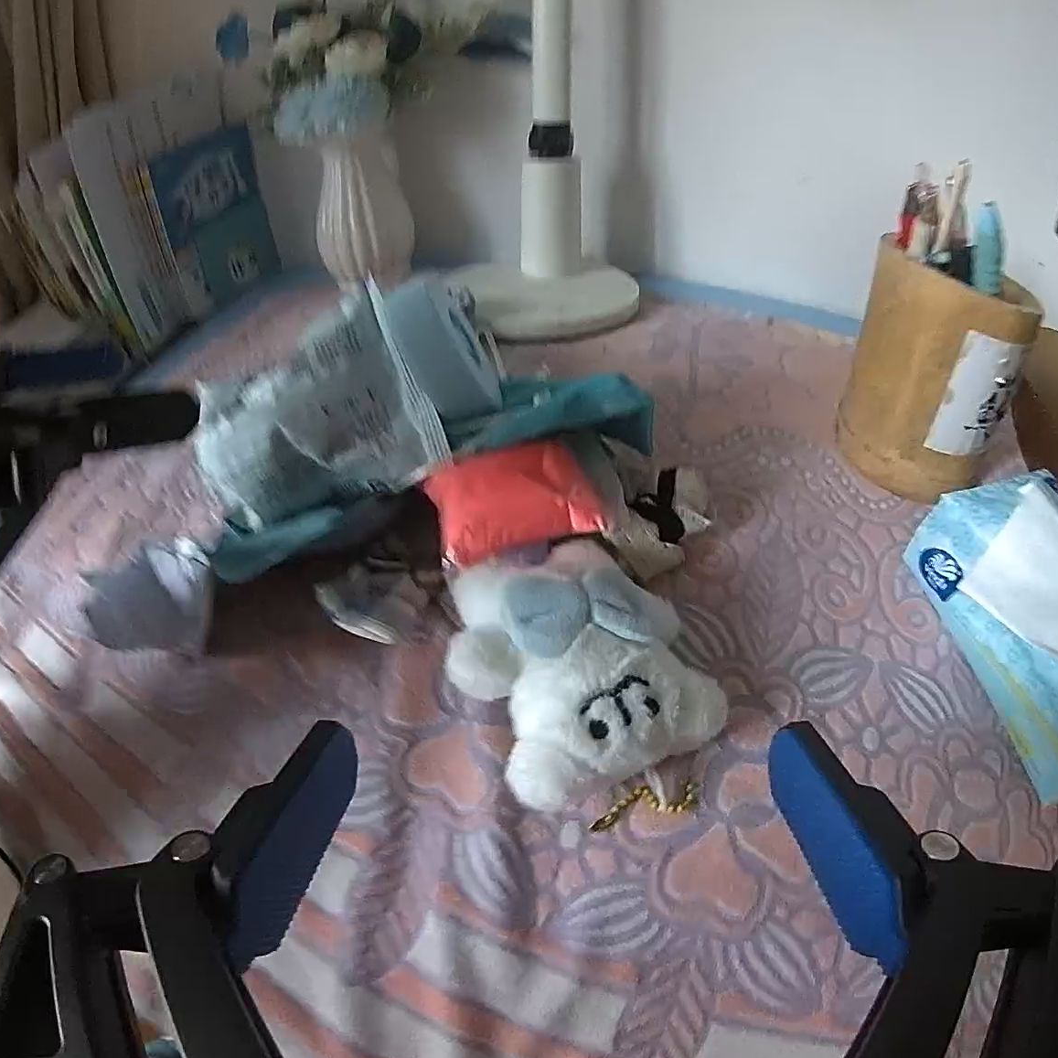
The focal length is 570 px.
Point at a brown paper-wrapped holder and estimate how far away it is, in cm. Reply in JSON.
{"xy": [919, 320], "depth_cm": 19.5}
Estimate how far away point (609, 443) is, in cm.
22.8
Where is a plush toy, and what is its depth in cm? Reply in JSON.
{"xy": [563, 637], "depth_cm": 16.9}
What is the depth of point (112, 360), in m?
0.18
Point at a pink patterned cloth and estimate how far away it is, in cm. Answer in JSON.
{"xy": [472, 956], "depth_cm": 14.1}
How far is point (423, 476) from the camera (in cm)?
21.1
